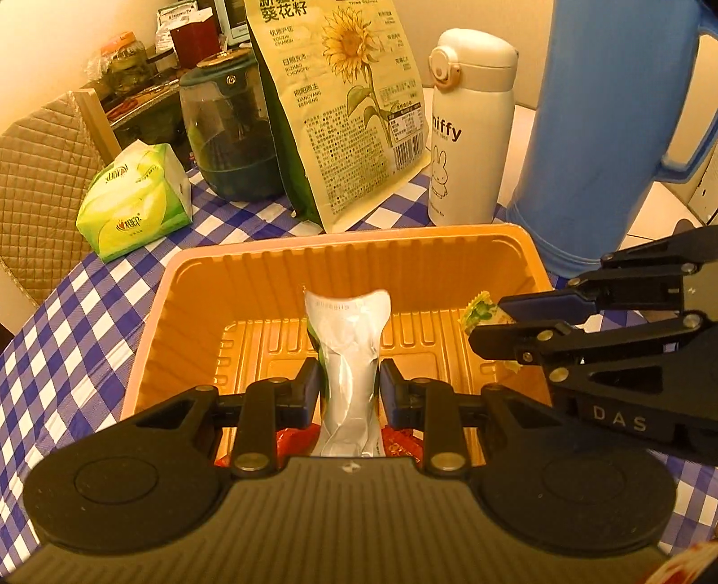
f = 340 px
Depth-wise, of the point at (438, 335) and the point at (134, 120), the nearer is the point at (438, 335).
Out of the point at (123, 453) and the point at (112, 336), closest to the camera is the point at (123, 453).
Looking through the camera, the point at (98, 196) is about 293 mm away.
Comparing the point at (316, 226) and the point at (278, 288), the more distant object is the point at (316, 226).
